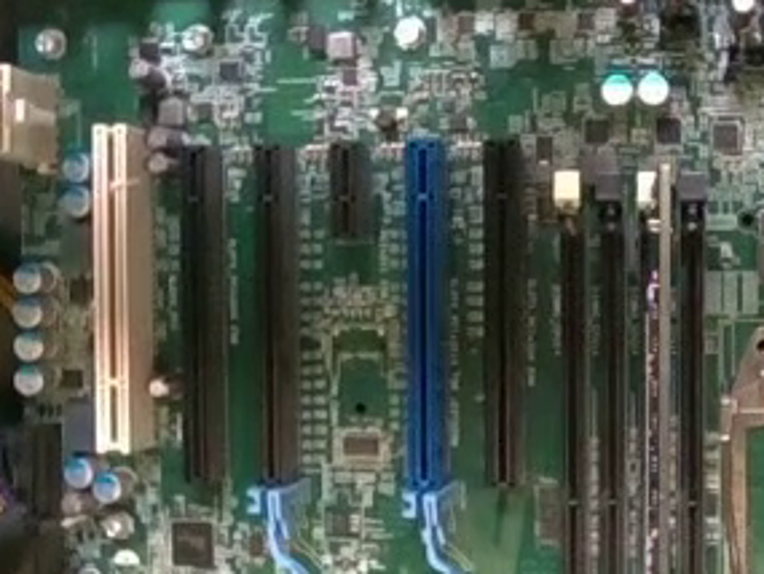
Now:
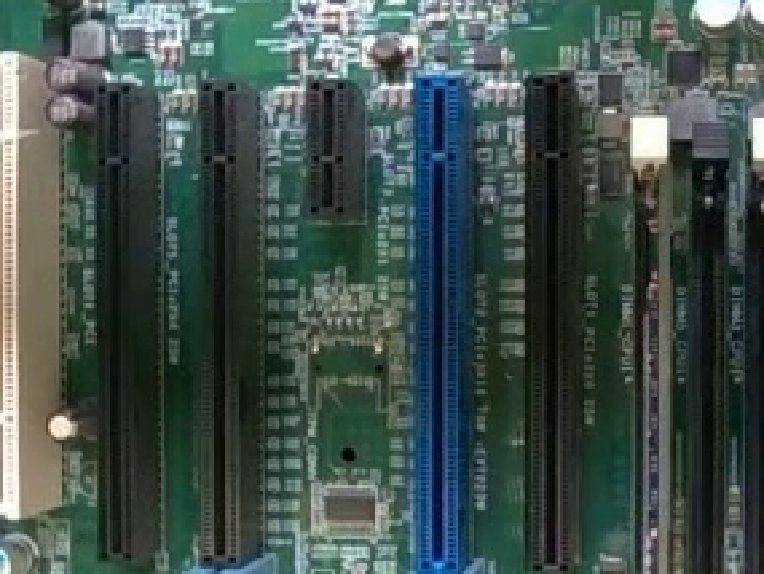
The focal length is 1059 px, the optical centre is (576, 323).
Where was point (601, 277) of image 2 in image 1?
[538, 280]
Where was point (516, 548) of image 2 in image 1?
[479, 472]
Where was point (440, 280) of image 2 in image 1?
[425, 283]
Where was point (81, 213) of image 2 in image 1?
[167, 235]
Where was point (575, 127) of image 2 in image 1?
[519, 174]
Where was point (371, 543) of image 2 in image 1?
[376, 470]
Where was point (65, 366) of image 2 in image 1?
[157, 345]
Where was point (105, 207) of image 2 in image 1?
[187, 233]
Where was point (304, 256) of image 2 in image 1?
[327, 266]
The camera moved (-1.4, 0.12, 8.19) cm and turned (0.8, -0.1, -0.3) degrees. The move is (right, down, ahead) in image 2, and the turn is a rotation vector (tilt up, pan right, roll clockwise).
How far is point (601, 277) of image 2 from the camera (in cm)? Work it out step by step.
In image 1: (538, 280)
Lens distortion: small
Without the rotation = (538, 280) rotated by (-0.8, 0.1, 0.3) degrees = (540, 295)
Disparity in x = 540 - 601 = -61 px
Pixels from centre = 540 - 576 = -36 px
Depth = (focal length * move right - pixels from centre * move ahead) / disparity = (1059 * (-1.4) - (-36) * 8.19) / (-61) = (-1482.6 - (-294.84)) / (-61) = -1187.76 / (-61) = 19.5 cm
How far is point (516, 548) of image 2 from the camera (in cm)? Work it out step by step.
In image 1: (479, 472)
Lens distortion: small
Without the rotation = (479, 472) rotated by (-0.8, 0.1, 0.3) degrees = (480, 487)
Disparity in y = 487 - 548 = -61 px
Pixels from centre = 487 - 323 = 164 px
Depth = (focal length * move down - pixels from centre * move ahead) / disparity = (1059 * 0.12 - 164 * 8.19) / (-61) = (127.08 - 1343.16) / (-61) = -1216.08 / (-61) = 19.9 cm
